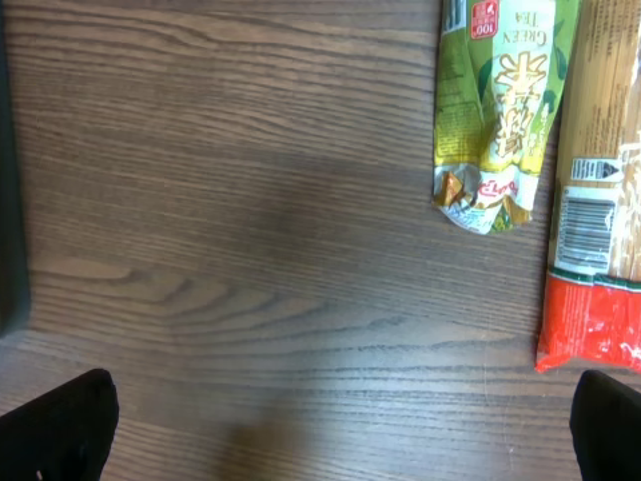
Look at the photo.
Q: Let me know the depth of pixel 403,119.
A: The camera sees pixel 403,119 at a depth of 24.7 cm.
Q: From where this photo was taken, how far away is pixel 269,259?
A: The camera is separated from pixel 269,259 by 28.3 cm.
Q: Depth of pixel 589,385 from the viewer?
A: From the viewpoint of this photo, pixel 589,385 is 8.3 cm away.
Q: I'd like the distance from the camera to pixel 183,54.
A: The camera is separated from pixel 183,54 by 26.1 cm.
